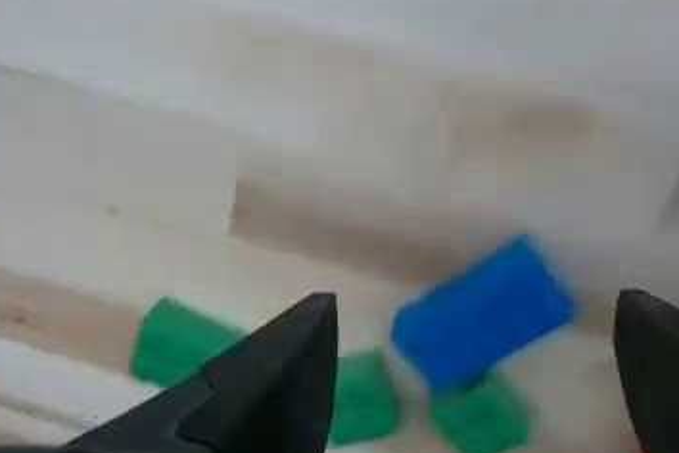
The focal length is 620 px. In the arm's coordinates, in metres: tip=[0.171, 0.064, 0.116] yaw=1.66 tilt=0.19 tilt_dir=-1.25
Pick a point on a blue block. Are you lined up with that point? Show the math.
Blue block: pixel (505, 304)
Spot straight below the gripper: (505, 134)
Gap right in the image ≈ 0.005 m
Gap up in the image ≈ -0.058 m
Image right, in the arm's axes = (cos(yaw), sin(yaw)) = (cos(1.66), sin(1.66)) = (-0.089, 0.996)
Image up, in the arm's axes = (-sin(yaw), cos(yaw)) = (-0.996, -0.089)
Move = gap right · image right + gap up · image up = 0.005 · (-0.089, 0.996) + (-0.058) · (-0.996, -0.089) = (0.057, 0.010) m
Target = tip + move = (0.171, 0.064) + (0.057, 0.010) = (0.228, 0.074) m
Length of the move = √(0.057² + 0.010²) = 0.058 m
Lined up (within 0.02 m)? 0.058 ≥ 0.02, so no
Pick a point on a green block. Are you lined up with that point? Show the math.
Green block: pixel (478, 413)
Spot straight below the gripper: (505, 134)
Gap right in the image ≈ -0.003 m
Gap up in the image ≈ -0.112 m
Image right, in the arm's axes = (cos(yaw), sin(yaw)) = (cos(1.66), sin(1.66)) = (-0.089, 0.996)
Image up, in the arm's axes = (-sin(yaw), cos(yaw)) = (-0.996, -0.089)
Move = gap right · image right + gap up · image up = -0.003 · (-0.089, 0.996) + (-0.112) · (-0.996, -0.089) = (0.112, 0.007) m
Target = tip + move = (0.171, 0.064) + (0.112, 0.007) = (0.283, 0.071) m
Length of the move = √(0.112² + 0.007²) = 0.112 m
Lined up (within 0.02 m)? 0.112 ≥ 0.02, so no
